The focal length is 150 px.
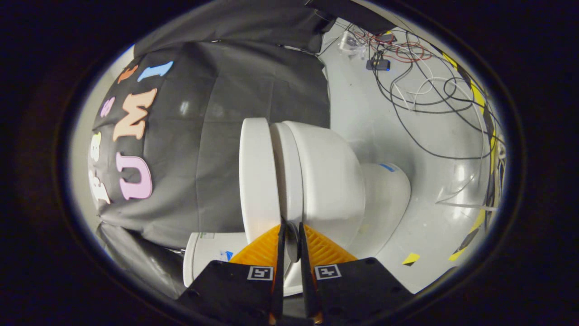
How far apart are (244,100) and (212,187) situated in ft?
1.66

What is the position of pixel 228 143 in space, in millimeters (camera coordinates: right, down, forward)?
(-300, -133, 628)

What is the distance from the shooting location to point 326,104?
74.1 cm

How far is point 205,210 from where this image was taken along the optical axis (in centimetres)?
60.8

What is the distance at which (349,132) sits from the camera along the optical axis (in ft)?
1.74

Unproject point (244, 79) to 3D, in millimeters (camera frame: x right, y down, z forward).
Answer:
(-254, -539, 613)

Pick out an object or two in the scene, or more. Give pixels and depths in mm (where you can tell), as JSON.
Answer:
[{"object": "floor", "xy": [362, 104], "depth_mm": 436}, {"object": "lid", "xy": [258, 176]}, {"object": "seat", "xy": [285, 172]}, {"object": "black cloth", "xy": [217, 149], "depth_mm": 613}, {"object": "tank", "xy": [205, 258], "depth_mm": 306}]

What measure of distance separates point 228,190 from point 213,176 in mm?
104

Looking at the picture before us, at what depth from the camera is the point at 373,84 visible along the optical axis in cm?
35.3

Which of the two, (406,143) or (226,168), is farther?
(226,168)

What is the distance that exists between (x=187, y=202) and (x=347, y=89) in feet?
3.08

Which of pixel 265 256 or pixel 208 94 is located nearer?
pixel 265 256

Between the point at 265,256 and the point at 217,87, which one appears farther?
the point at 217,87

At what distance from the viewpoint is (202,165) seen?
0.59 m

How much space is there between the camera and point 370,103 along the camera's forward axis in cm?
39.0

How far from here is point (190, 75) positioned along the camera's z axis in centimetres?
49.7

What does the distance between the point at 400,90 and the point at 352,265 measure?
16.93 inches

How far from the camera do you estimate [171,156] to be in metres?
0.53
